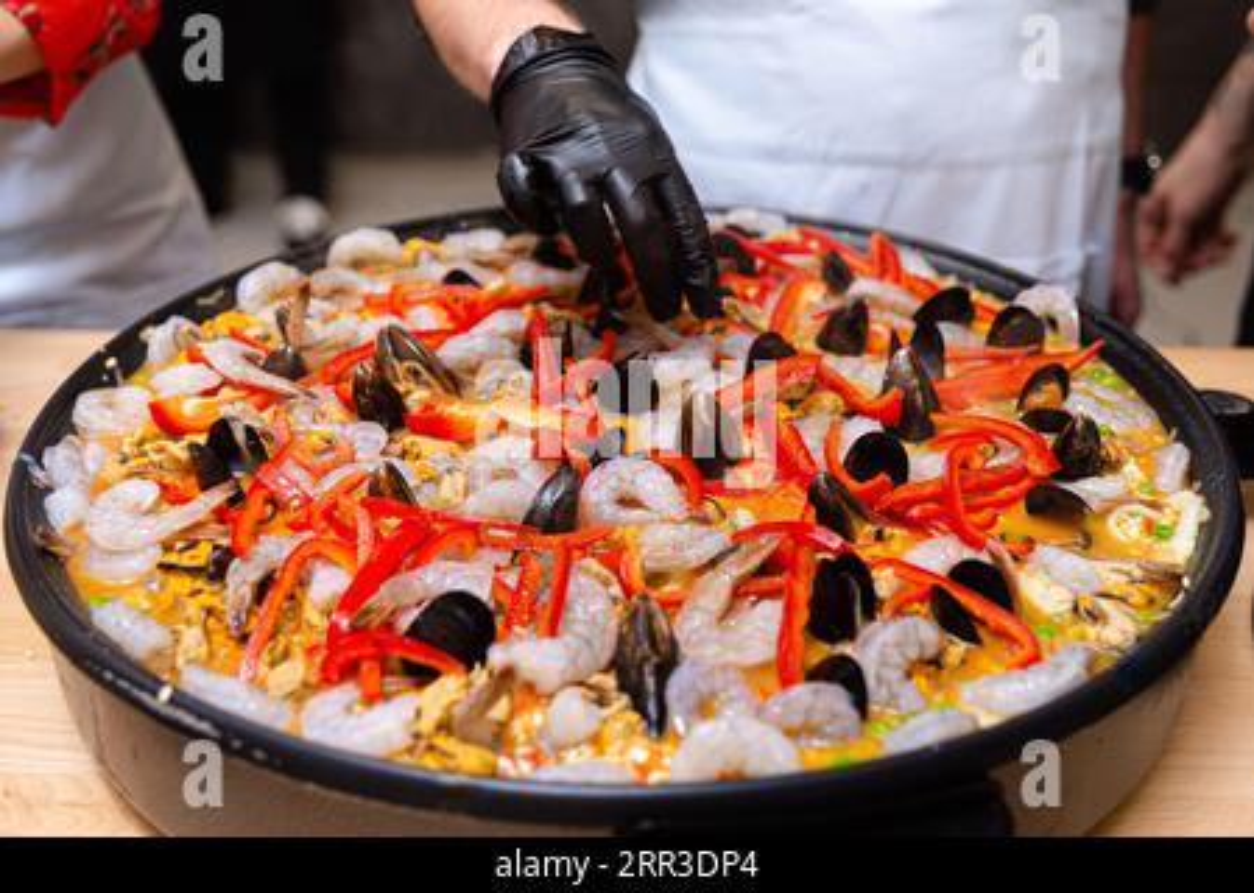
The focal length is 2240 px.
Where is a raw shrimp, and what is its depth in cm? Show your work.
Position in the image: (138, 517)
Edge pixels: (87, 526), (233, 492)
Size in pixels = √((233 - 87)² + (526 - 492)²) = 150 px
Physical size ≈ 6.9 cm
Distance from the camera = focal length × physical size / size in pixels = 2240 × 6.9 / 150 = 103.0 cm
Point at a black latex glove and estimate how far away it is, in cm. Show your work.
Position in the image: (599, 168)
Edge pixels: (512, 48), (705, 313)
Size in pixels = √((705 - 512)² + (313 - 48)²) = 328 px
Physical size ≈ 17.0 cm
Distance from the camera = focal length × physical size / size in pixels = 2240 × 17.0 / 328 = 116.1 cm
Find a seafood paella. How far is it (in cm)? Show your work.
Position in the image: (624, 506)
Edge pixels: (46, 506), (1202, 514)
Size in pixels = √((1202 - 46)² + (514 - 506)²) = 1156 px
Physical size ≈ 54.5 cm
Distance from the camera = focal length × physical size / size in pixels = 2240 × 54.5 / 1156 = 105.6 cm
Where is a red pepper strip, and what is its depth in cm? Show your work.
Position in the image: (976, 609)
Edge pixels: (878, 559), (1040, 651)
Size in pixels = √((1040 - 878)² + (651 - 559)²) = 186 px
Physical size ≈ 8.2 cm
Distance from the camera = focal length × physical size / size in pixels = 2240 × 8.2 / 186 = 98.8 cm
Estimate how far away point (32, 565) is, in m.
0.997
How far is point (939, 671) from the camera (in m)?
0.974
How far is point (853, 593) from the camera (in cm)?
97.5
